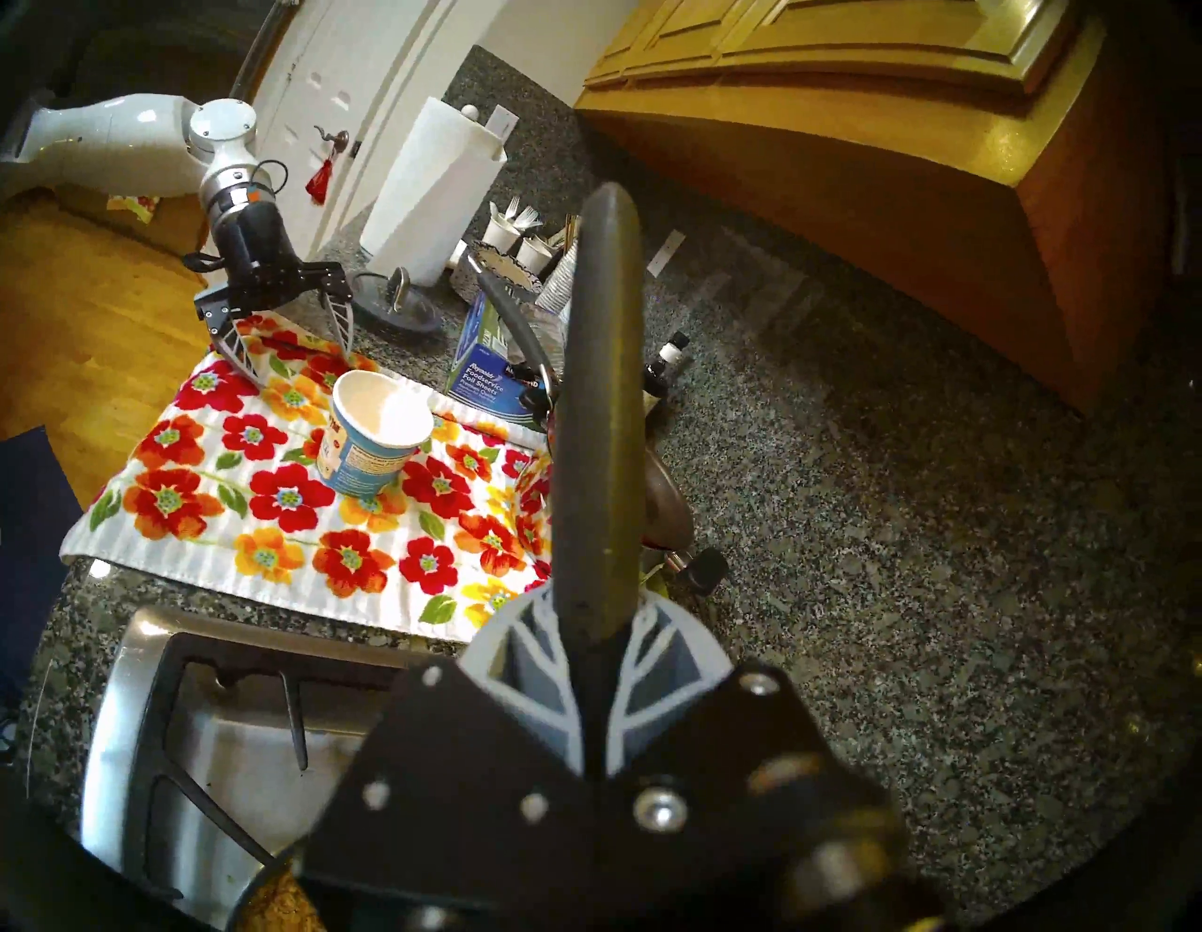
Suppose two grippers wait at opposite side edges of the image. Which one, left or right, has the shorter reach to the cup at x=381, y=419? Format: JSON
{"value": "left"}
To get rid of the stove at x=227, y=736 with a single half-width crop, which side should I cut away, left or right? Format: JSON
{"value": "left"}
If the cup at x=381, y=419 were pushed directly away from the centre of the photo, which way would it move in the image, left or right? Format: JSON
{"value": "left"}
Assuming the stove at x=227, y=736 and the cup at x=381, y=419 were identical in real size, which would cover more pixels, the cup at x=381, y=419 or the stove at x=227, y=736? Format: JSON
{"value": "the stove"}
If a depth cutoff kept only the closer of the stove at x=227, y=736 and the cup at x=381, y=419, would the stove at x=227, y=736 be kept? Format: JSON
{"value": "yes"}
